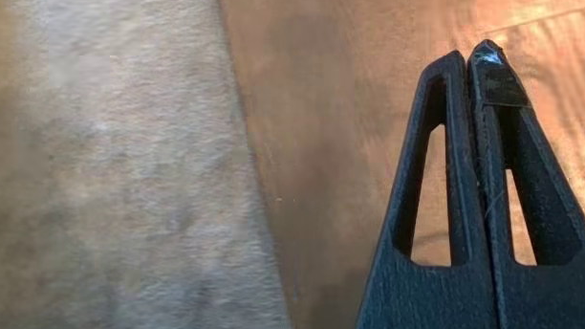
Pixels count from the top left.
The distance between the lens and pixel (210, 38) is 683 mm.
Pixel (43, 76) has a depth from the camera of 732 mm.
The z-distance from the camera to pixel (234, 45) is 679 mm.
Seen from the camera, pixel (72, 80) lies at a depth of 724 mm.
